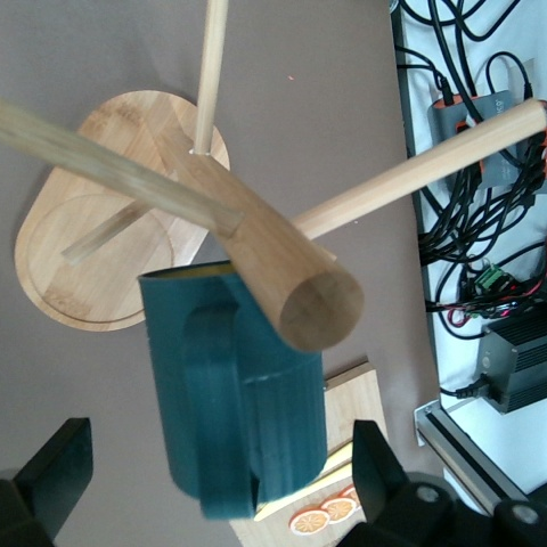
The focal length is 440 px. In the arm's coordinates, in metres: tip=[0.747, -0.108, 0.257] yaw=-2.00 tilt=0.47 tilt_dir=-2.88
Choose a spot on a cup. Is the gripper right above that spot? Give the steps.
Cup: at (235, 399)
Going straight down, the gripper lands at: (222, 445)
Gap right in the picture ≈ 0.004 m
Gap up in the picture ≈ 0.027 m
Picture right, in the arm's axes = (cos(yaw), sin(yaw)) = (cos(-2.00), sin(-2.00)) = (-0.416, -0.909)
Picture up, in the arm's axes = (-sin(yaw), cos(yaw)) = (0.909, -0.416)
Move = gap right · picture right + gap up · picture up = 0.004 · (-0.416, -0.909) + 0.027 · (0.909, -0.416) = (0.023, -0.015) m
New position = tip + move = (0.747, -0.108) + (0.023, -0.015) = (0.770, -0.123) m
Distance to move = √(0.023² + (-0.015)²) = 0.027 m
Lined up (within 0.02 m)? 0.027 ≥ 0.02, so no
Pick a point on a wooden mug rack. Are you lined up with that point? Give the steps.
Wooden mug rack: at (269, 251)
Going straight down, the gripper lands at: (222, 445)
Gap right in the picture ≈ 0.014 m
Gap up in the picture ≈ 0.079 m
Picture right, in the arm's axes = (cos(yaw), sin(yaw)) = (cos(-2.00), sin(-2.00)) = (-0.416, -0.909)
Picture up, in the arm's axes = (-sin(yaw), cos(yaw)) = (0.909, -0.416)
Move = gap right · picture right + gap up · picture up = 0.014 · (-0.416, -0.909) + 0.079 · (0.909, -0.416) = (0.066, -0.046) m
New position = tip + move = (0.747, -0.108) + (0.066, -0.046) = (0.813, -0.154) m
Distance to move = √(0.066² + (-0.046)²) = 0.080 m
Lined up (within 0.02 m)? 0.080 ≥ 0.02, so no
